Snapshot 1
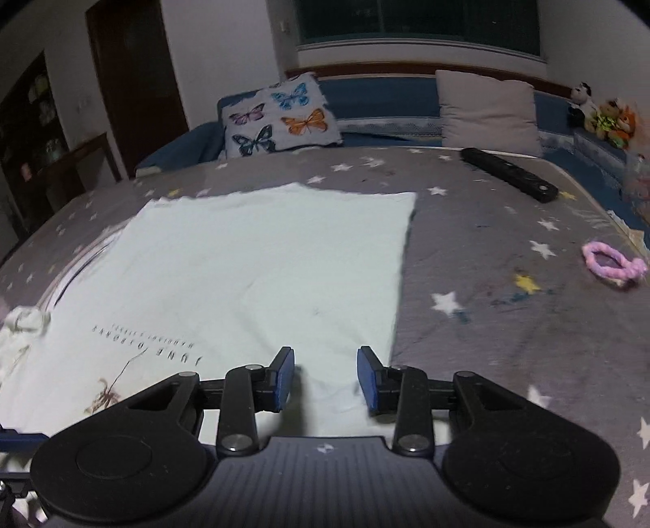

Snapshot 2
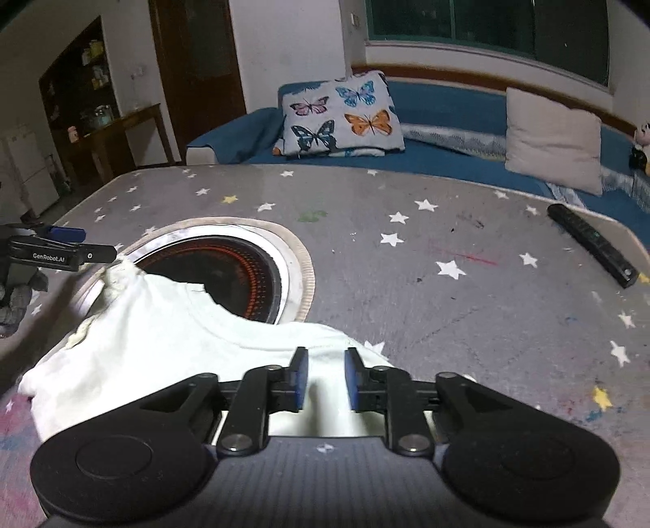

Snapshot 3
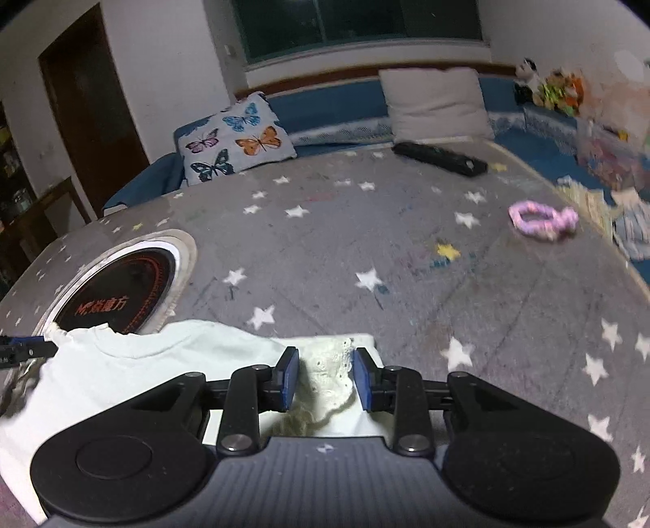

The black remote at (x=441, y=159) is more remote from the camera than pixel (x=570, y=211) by 162 millimetres.
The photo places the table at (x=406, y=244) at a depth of 266 millimetres.
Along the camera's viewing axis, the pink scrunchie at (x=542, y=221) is 228 millimetres out.
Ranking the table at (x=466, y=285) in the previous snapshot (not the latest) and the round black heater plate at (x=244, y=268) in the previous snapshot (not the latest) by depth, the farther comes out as the round black heater plate.
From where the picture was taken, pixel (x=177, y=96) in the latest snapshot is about 1627 millimetres away.
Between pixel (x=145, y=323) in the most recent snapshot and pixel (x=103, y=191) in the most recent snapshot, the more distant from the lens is pixel (x=103, y=191) in the most recent snapshot.
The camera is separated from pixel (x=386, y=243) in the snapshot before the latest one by 308 millimetres.
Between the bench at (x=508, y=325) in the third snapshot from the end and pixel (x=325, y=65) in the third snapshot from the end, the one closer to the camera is the bench at (x=508, y=325) in the third snapshot from the end.
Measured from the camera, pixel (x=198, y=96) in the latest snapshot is 1652 millimetres away.
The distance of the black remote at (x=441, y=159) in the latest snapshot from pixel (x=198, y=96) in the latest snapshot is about 1968 millimetres.
